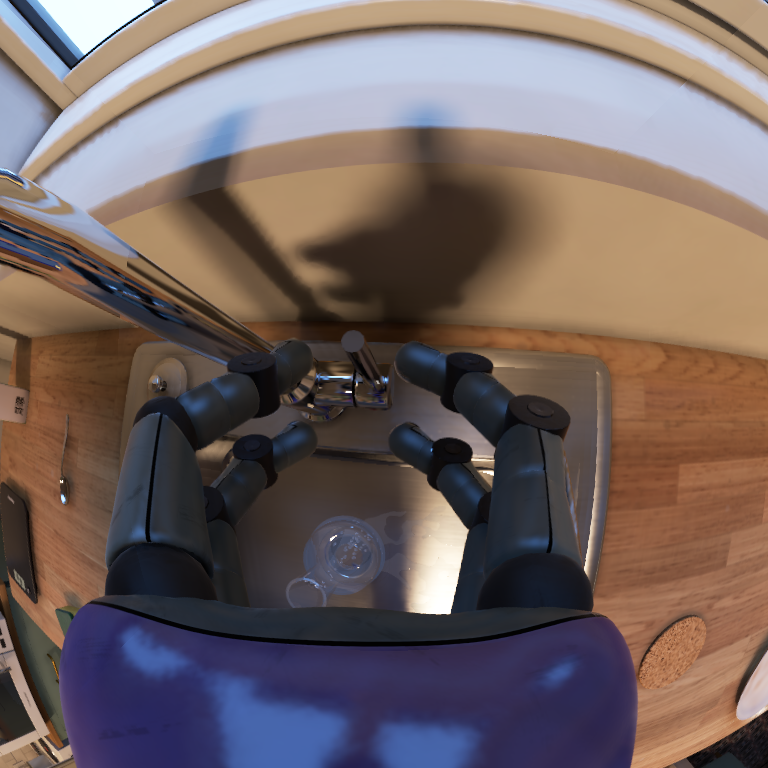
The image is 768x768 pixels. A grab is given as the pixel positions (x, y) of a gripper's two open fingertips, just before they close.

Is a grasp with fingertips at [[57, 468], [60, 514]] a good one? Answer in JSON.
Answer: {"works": false, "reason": "misses"}

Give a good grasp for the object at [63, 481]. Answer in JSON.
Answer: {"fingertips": [[67, 466], [70, 513]]}

